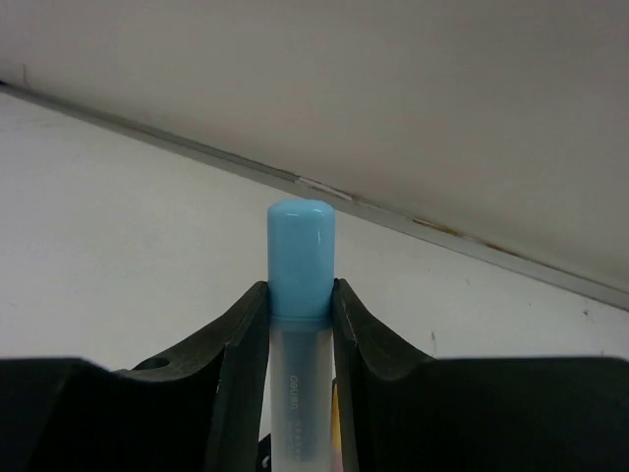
What's the range from the camera to pixel (403, 182)? Answer in a sentence. The camera sees pixel (403, 182) at a depth of 48 centimeters.
What's the range from the camera to pixel (502, 294)? Answer in a sentence. The camera sees pixel (502, 294) at a depth of 44 centimeters.
What's the range from the camera to pixel (600, 30)? Answer in a sentence. The camera sees pixel (600, 30) at a depth of 28 centimeters.
What's the range from the camera to pixel (523, 269)? Answer in a sentence. The camera sees pixel (523, 269) at a depth of 46 centimeters.
